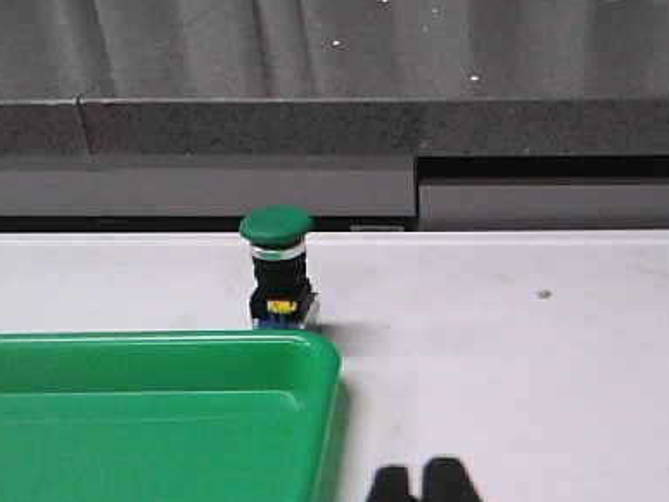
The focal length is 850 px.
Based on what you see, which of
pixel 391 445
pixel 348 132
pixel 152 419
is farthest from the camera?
pixel 348 132

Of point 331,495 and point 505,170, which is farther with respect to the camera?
point 505,170

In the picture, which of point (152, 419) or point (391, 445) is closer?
point (391, 445)

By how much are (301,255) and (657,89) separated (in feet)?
0.897

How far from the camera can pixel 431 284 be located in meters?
0.533

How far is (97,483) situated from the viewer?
0.390 meters

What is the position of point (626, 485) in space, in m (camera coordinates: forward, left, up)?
(0.360, -0.128, -0.102)

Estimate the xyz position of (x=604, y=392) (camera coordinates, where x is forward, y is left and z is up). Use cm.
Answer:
(42.0, -13.7, -7.1)

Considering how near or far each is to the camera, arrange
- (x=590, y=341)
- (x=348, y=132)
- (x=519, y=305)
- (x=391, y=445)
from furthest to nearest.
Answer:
(x=348, y=132) → (x=519, y=305) → (x=590, y=341) → (x=391, y=445)

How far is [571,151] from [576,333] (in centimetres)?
14.3

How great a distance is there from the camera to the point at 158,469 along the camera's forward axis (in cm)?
39.4

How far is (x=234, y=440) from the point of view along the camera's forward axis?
0.409 meters

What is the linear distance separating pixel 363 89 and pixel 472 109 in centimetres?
7.9

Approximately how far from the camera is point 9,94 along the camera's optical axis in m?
0.610

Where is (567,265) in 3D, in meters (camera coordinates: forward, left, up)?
(0.542, -0.151, -0.009)

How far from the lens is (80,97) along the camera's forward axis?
0.598 m

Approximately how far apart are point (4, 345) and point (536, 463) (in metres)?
0.274

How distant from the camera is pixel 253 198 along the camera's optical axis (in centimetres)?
61.9

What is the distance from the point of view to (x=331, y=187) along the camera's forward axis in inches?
23.94

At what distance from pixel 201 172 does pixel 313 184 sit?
0.259ft

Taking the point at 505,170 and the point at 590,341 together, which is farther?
the point at 505,170

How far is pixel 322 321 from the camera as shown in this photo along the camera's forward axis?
502 millimetres

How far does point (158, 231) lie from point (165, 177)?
0.043 metres
